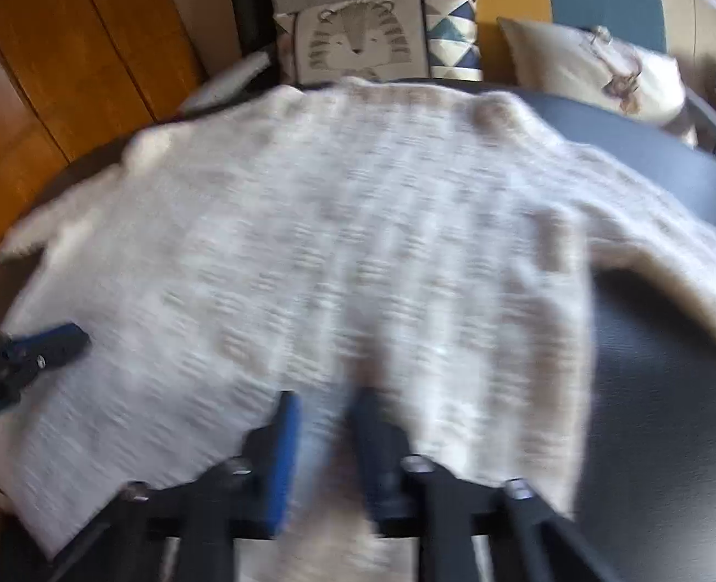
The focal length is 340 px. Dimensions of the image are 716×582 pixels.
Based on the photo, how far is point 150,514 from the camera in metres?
0.055

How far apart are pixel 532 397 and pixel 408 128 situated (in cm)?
20.7

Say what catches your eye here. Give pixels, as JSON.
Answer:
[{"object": "cream pillow", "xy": [599, 68]}]

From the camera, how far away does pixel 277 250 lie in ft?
0.575

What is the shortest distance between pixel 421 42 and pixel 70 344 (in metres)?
0.805

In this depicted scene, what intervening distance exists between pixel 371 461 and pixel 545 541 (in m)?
0.052

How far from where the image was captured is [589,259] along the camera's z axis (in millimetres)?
142

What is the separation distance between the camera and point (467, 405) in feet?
0.361

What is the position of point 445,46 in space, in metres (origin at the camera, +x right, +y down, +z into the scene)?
(0.207, -0.539, 0.588)

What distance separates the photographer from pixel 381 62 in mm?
648

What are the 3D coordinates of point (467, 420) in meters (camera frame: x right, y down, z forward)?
(0.039, 0.044, 0.107)

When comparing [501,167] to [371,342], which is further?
[501,167]

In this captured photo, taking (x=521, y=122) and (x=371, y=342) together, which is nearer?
(x=371, y=342)

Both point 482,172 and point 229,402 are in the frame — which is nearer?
point 229,402

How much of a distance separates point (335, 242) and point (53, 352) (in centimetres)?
18.1

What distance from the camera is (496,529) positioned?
0.063 metres

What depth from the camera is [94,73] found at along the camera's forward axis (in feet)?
2.181

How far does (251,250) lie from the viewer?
179mm
